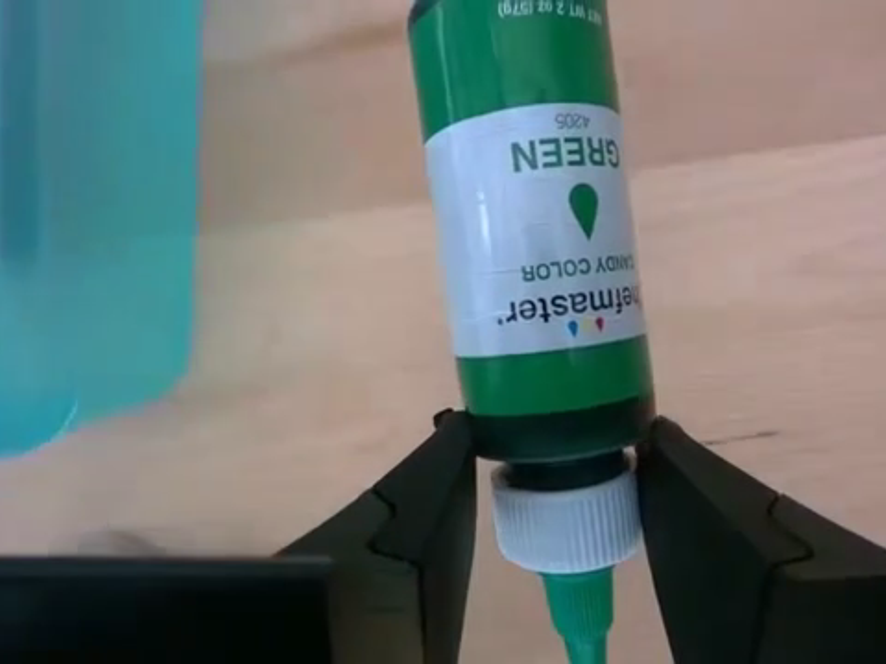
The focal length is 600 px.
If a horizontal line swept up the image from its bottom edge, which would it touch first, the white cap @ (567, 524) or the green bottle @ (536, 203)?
the white cap

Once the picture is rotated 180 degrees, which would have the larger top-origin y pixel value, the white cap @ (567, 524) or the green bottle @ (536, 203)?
the green bottle

